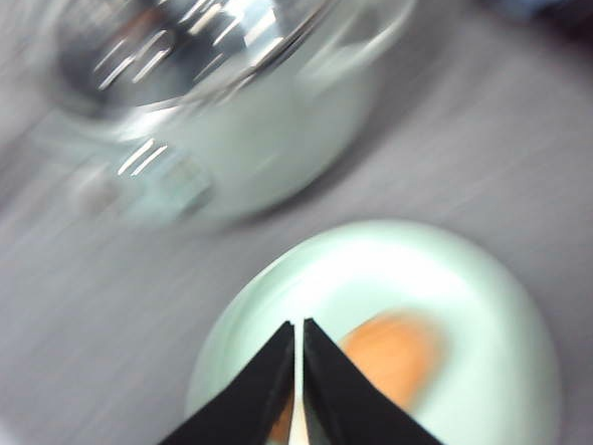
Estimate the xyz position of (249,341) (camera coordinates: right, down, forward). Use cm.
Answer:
(-3.3, 8.4, 32.1)

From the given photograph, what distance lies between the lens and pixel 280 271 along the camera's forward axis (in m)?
0.323

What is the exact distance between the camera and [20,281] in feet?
1.305

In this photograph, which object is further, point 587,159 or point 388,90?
point 388,90

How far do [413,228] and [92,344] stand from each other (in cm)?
26.2

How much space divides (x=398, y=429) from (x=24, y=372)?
372mm

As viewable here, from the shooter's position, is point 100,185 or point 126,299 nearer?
point 100,185

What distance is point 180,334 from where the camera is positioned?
34.3cm

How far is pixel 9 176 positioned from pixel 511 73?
48.1 cm

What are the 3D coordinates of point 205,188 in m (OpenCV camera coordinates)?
(-0.059, -0.022, 0.296)

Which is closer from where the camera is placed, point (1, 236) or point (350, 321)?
point (350, 321)

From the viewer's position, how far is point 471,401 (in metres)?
0.275

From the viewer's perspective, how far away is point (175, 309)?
1.157 ft

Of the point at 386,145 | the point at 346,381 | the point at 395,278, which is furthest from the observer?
the point at 386,145

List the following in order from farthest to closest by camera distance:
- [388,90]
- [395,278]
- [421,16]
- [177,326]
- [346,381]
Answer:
[421,16] > [388,90] > [177,326] > [395,278] > [346,381]

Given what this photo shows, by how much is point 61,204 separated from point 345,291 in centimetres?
28.3

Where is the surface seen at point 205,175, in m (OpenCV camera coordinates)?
(-0.057, -0.030, 0.286)

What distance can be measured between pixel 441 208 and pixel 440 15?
0.201 metres

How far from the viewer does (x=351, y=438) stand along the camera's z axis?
7.1 cm

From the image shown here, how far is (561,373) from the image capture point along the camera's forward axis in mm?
275

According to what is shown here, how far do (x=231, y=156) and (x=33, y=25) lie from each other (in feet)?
0.676

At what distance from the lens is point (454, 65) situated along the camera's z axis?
15.67 inches

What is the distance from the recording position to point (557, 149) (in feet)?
1.123
